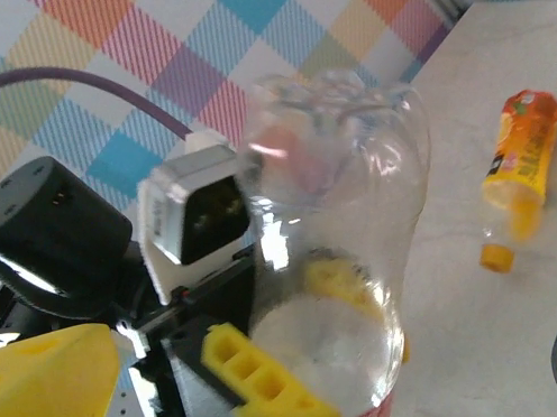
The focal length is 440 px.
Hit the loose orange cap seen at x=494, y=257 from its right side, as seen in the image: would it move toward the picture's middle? yes
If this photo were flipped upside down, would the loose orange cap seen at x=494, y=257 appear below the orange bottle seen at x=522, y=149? no
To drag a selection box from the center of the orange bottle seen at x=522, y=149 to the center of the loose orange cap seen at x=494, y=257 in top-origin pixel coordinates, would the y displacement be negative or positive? positive
